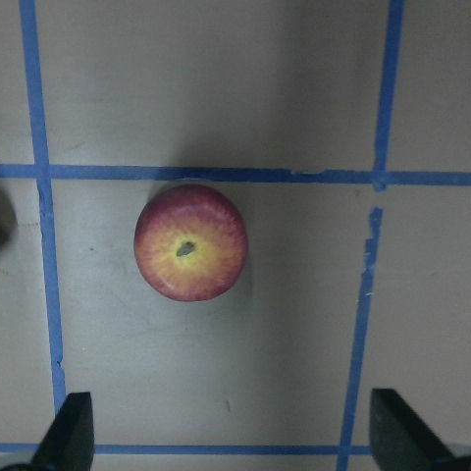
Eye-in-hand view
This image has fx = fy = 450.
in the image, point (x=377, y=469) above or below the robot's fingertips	below
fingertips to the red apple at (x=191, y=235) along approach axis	0.118 m
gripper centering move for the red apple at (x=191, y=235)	left: 0.014 m and up: 0.046 m
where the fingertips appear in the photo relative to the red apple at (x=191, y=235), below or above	below
